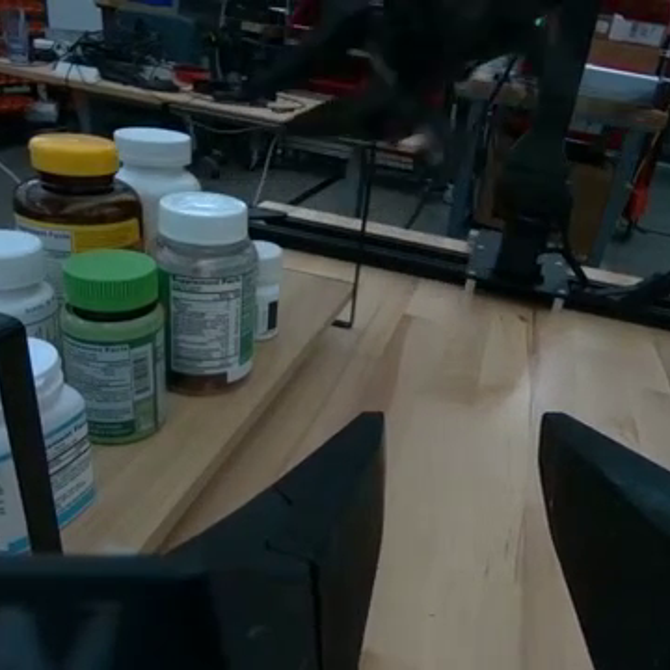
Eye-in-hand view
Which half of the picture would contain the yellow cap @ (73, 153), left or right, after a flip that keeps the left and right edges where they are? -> left
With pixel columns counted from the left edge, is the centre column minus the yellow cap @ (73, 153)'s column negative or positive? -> positive
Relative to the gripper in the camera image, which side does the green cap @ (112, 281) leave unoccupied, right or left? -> right
